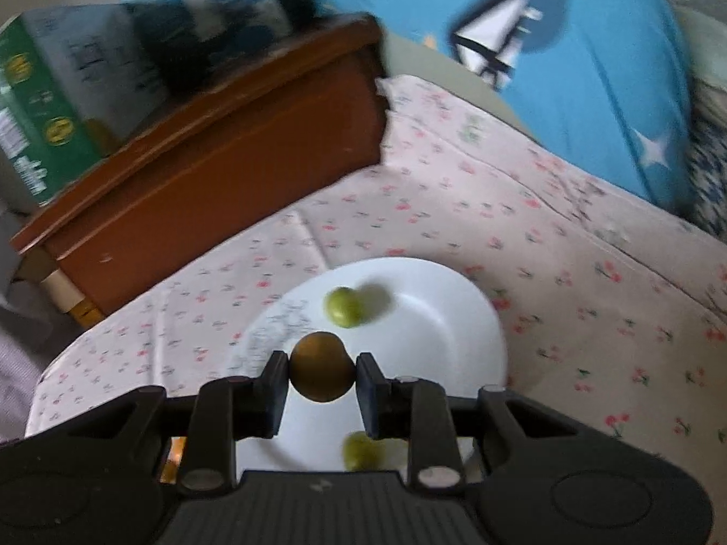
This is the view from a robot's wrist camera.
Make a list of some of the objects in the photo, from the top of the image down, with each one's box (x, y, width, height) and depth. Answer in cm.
1. white plate: [230, 258, 277, 218], 26.8 cm
2. green grape: [324, 287, 40, 41], 28.3 cm
3. green grape: [342, 431, 42, 41], 19.2 cm

